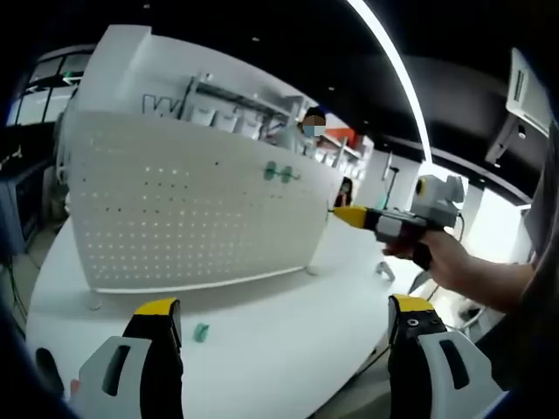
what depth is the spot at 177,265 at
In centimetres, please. approx. 35.5 cm
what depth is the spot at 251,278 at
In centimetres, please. approx. 51.8 cm
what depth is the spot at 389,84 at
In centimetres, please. approx. 207.8 cm
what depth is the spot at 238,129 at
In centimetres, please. approx. 214.5 cm
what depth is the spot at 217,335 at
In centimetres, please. approx. 30.1 cm
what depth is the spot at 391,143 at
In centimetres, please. approx. 445.1 cm
